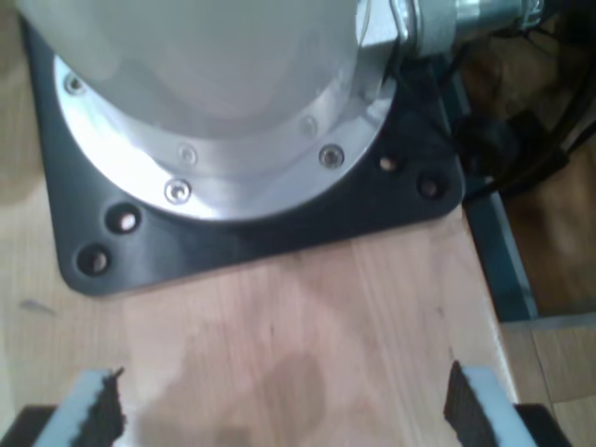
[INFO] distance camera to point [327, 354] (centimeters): 20
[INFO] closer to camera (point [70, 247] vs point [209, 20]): point [209, 20]
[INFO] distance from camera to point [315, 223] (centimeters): 19
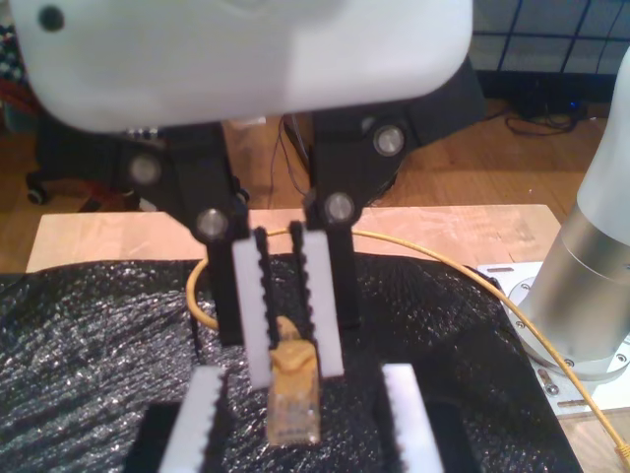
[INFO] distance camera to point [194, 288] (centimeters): 50
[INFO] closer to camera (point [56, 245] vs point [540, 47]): point [56, 245]
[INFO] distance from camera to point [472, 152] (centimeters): 224
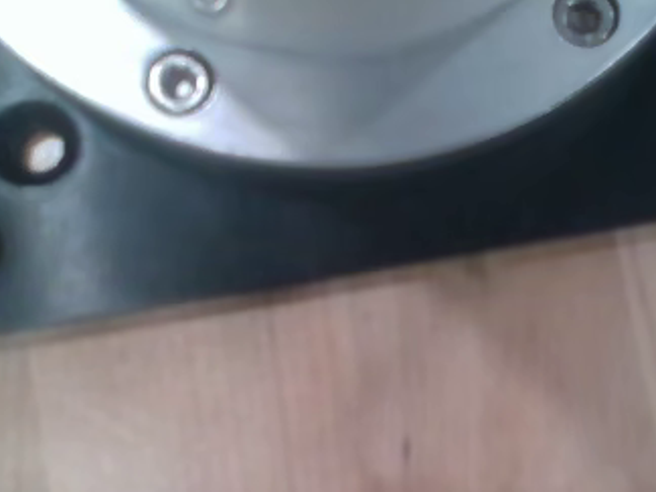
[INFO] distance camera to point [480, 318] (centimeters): 17
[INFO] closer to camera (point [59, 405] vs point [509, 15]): point [509, 15]
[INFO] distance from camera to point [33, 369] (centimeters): 18
